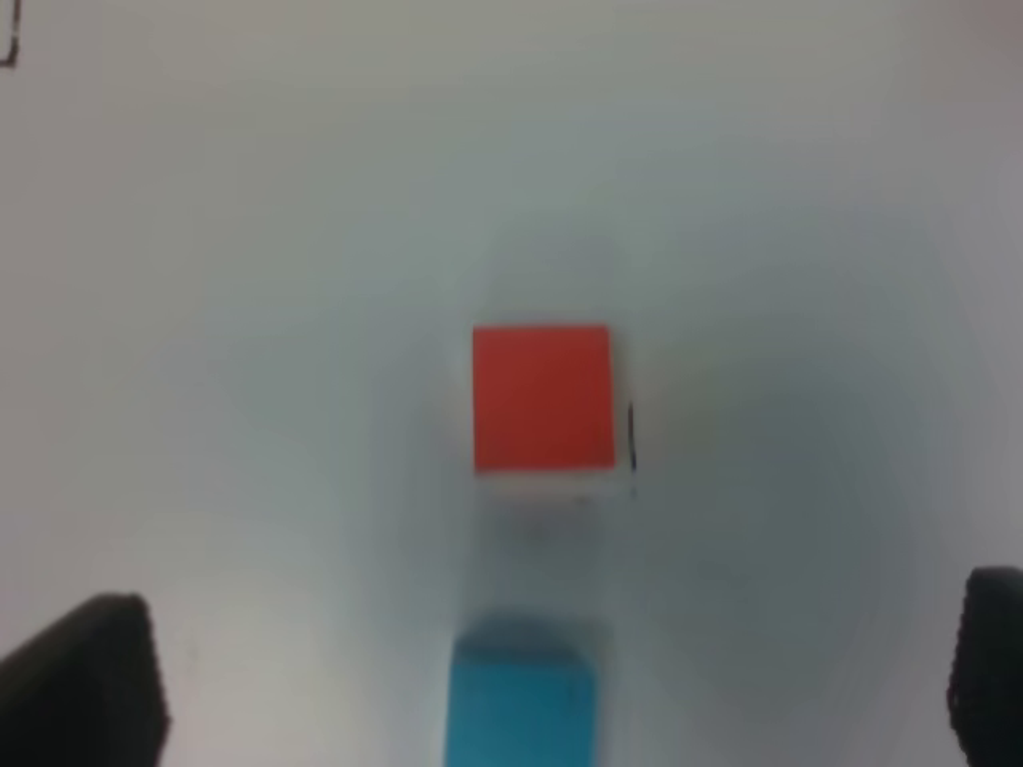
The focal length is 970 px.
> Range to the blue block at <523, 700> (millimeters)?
262 mm from the camera.
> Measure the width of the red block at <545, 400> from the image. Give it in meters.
The red block at <545, 400>: about 0.039 m.
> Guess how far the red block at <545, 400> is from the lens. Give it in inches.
The camera is 10.7 in from the red block at <545, 400>.
